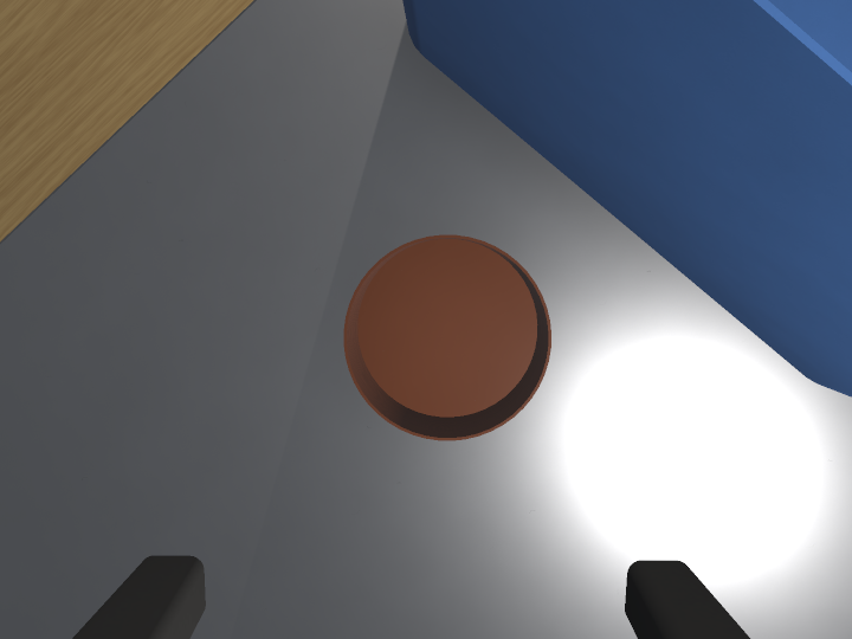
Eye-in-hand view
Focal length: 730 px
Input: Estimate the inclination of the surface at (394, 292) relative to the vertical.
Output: 90°
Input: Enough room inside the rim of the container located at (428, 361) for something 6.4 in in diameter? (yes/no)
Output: No
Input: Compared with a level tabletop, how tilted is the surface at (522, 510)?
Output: 0°
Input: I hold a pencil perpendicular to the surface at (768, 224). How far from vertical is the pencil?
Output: 90°
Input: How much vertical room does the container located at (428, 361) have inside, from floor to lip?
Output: 1.9 in
